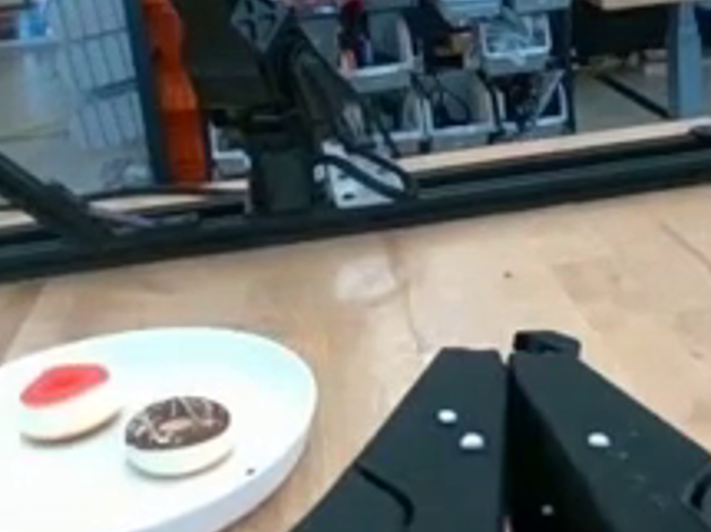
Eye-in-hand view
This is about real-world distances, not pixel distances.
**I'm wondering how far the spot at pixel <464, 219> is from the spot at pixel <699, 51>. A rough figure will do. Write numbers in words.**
One hundred seventy-five centimetres

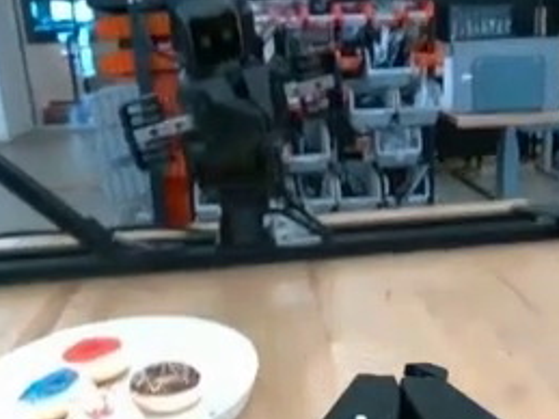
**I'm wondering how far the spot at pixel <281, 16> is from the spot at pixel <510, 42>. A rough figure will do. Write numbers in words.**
Sixty-eight centimetres

